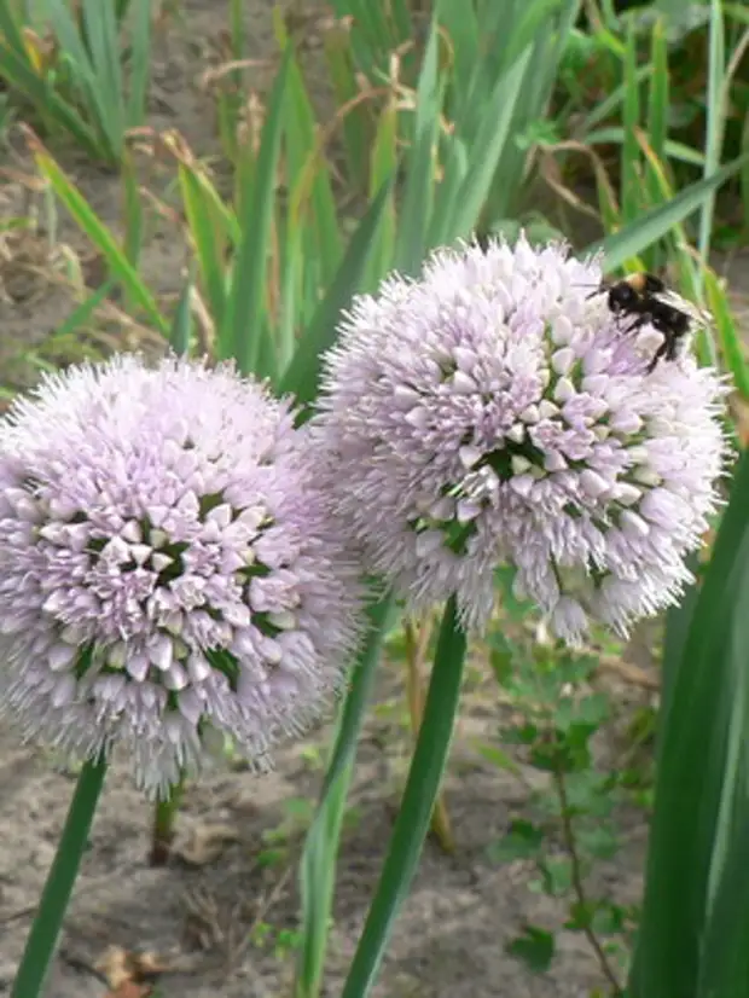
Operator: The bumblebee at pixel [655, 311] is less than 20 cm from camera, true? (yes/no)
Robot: no
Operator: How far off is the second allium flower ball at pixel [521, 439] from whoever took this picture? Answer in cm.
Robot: roughly 34.4 cm
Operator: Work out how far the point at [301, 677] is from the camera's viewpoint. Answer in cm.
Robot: roughly 36.1 cm
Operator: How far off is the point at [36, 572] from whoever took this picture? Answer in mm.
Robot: roughly 351 mm
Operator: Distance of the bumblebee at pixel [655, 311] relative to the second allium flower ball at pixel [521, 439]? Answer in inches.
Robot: roughly 1.3 in
